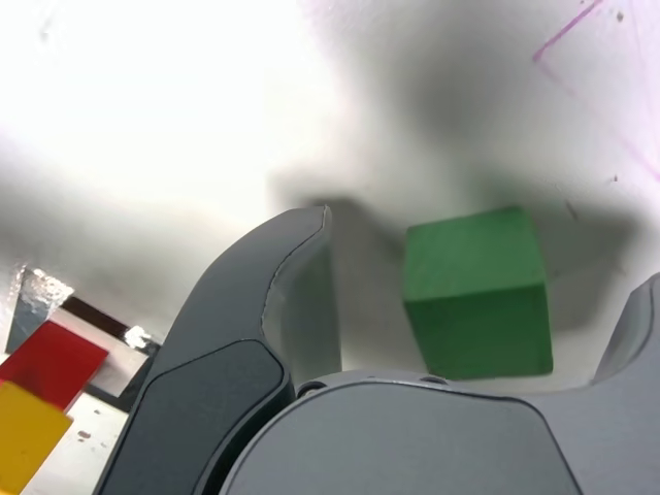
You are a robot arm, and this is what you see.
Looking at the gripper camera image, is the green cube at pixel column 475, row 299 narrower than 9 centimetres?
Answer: yes
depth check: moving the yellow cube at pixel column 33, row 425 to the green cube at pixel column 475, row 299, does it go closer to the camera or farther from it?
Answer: closer
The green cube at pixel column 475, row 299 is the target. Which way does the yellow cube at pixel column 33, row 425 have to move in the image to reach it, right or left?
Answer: right
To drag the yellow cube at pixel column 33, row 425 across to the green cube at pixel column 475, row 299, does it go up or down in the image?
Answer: up
